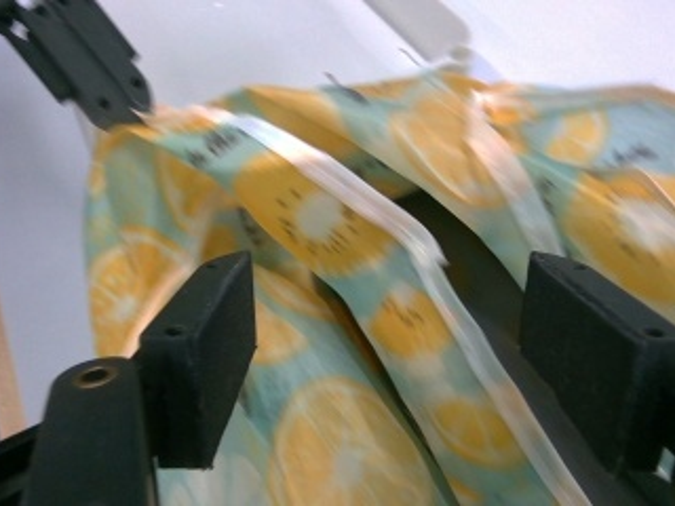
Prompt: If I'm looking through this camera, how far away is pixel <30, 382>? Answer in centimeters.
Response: approx. 19 cm

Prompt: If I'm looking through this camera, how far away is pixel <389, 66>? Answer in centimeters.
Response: approx. 28 cm

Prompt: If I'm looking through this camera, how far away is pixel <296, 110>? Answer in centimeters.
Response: approx. 15 cm

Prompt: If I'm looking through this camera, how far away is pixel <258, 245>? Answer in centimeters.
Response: approx. 15 cm

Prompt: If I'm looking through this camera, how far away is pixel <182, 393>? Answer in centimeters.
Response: approx. 7 cm

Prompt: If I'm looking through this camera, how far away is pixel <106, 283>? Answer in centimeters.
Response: approx. 14 cm

